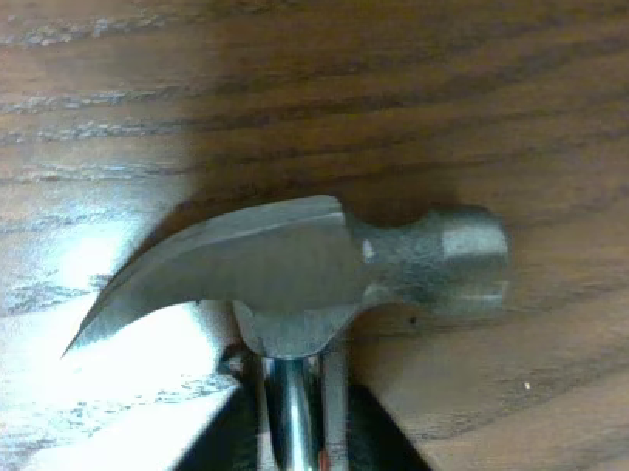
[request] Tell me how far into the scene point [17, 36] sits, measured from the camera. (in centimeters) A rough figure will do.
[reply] 7 cm
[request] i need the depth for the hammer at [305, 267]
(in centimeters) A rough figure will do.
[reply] 7 cm
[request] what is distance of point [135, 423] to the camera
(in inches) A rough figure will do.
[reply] 4 in
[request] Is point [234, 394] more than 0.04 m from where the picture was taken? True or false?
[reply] True
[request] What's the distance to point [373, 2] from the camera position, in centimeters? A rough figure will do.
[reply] 7 cm
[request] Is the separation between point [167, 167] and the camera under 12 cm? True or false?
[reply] True
